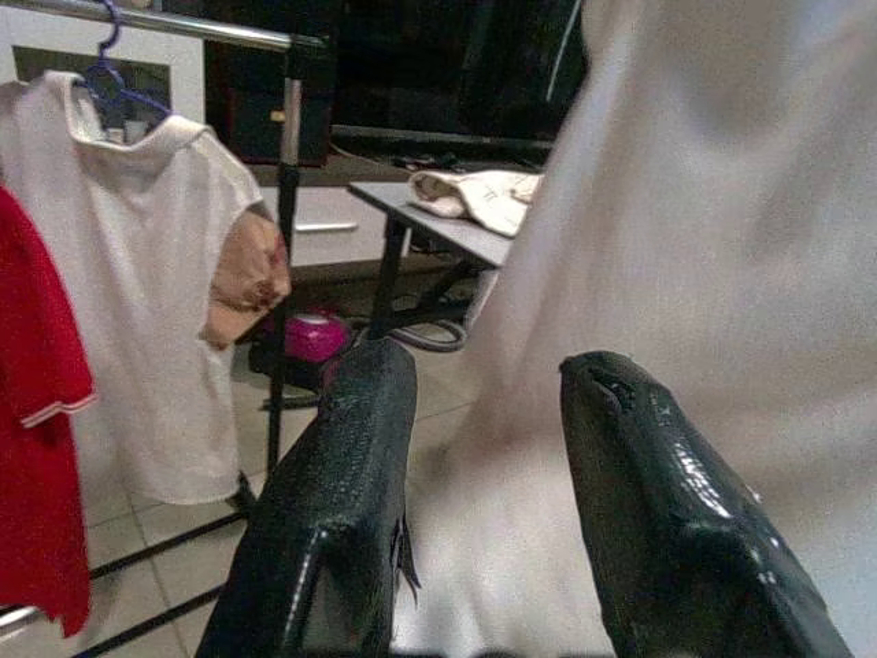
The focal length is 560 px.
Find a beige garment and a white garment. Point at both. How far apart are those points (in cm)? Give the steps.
Beige garment: pixel (251, 280), depth ≈ 63.5 cm
White garment: pixel (132, 220), depth ≈ 64.0 cm
Gap across the image ≈ 15.9 cm
Depth gap = 64.0 - 63.5 = 0.5 cm
Distance = sqrt(gap across the image^2 + depth gap^2) = sqrt(15.9^2 + 0.5^2) = 15.9 cm
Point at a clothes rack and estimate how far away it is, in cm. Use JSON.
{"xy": [299, 47], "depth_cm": 69.0}
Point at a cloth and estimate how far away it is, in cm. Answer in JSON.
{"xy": [44, 370], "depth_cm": 54.4}
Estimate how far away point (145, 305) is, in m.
0.685
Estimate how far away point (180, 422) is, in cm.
76.4
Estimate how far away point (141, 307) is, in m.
0.686
